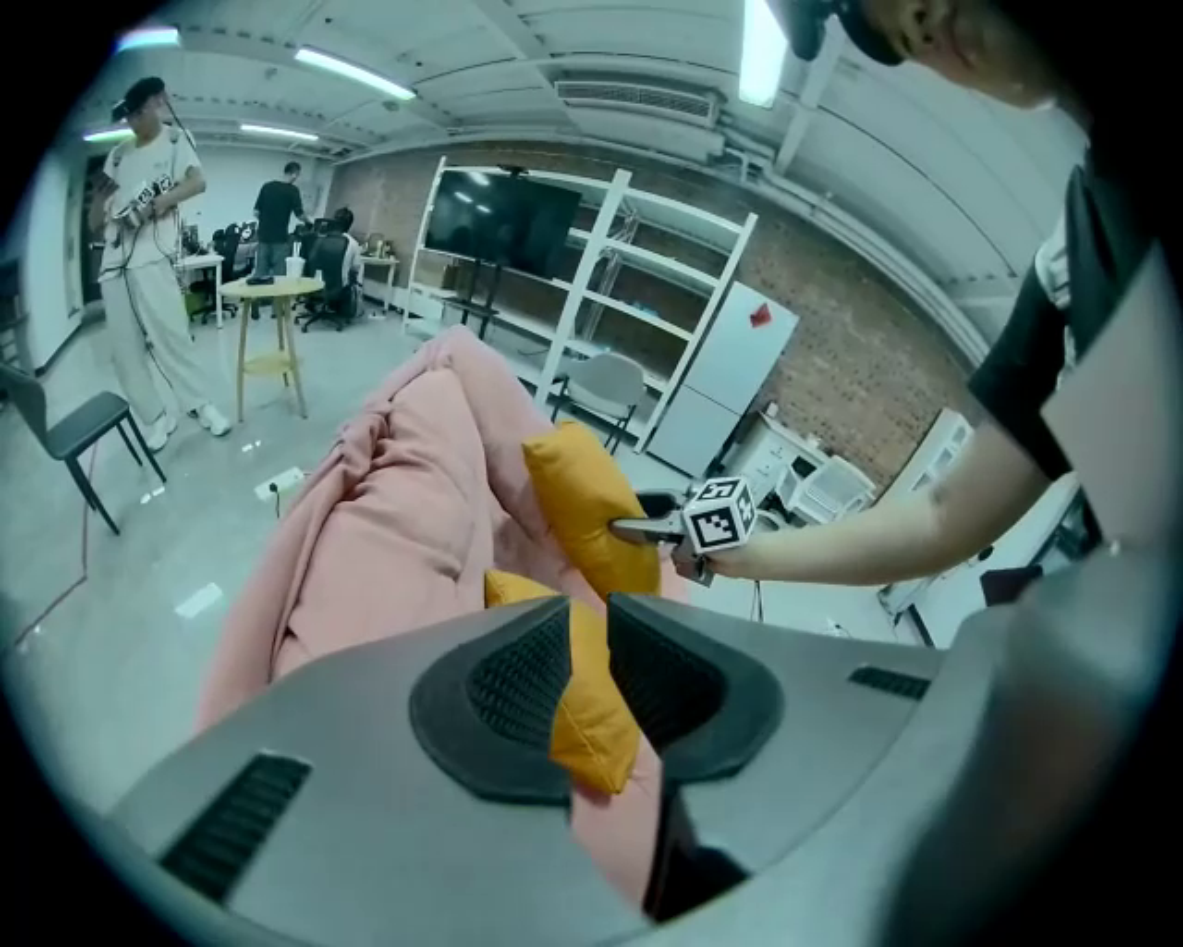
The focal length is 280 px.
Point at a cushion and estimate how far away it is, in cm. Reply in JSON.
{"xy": [581, 489], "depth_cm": 38.9}
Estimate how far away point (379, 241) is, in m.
2.517
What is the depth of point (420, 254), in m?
2.288
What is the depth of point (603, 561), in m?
0.419
